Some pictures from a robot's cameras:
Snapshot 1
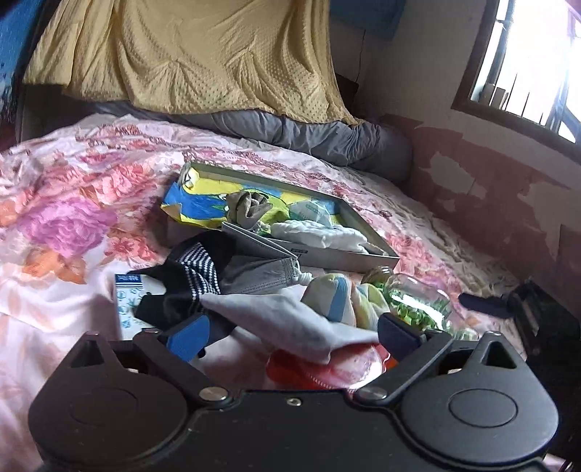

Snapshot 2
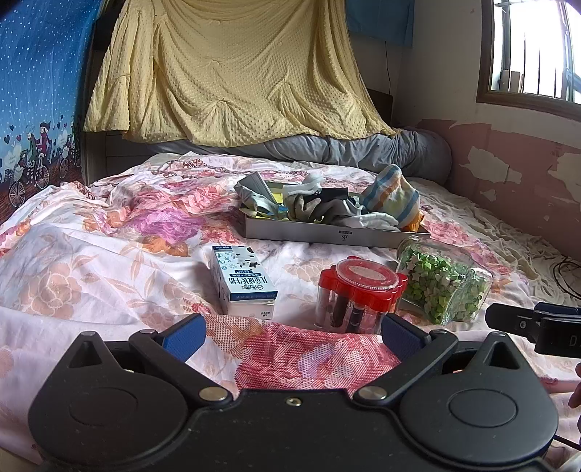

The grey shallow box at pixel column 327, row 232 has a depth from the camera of 0.465 metres.
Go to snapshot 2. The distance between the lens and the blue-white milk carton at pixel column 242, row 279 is 0.290 metres.
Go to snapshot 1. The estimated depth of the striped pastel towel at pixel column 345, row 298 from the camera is 0.203 metres.
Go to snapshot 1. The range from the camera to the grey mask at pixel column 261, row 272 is 0.269 metres.
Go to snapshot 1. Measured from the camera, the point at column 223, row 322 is 0.243 metres away.
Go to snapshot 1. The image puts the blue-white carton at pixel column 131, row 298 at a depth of 0.188 metres.
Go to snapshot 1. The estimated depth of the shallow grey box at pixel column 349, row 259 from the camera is 0.393 metres.
